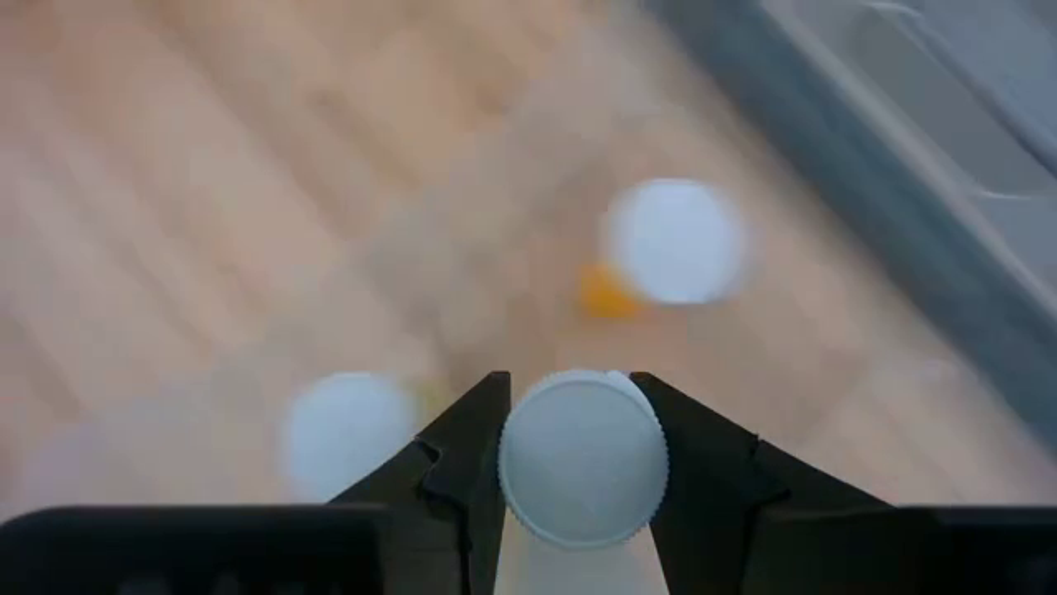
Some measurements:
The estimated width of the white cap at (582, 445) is 2.2cm.
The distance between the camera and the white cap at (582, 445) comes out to 6.8cm.
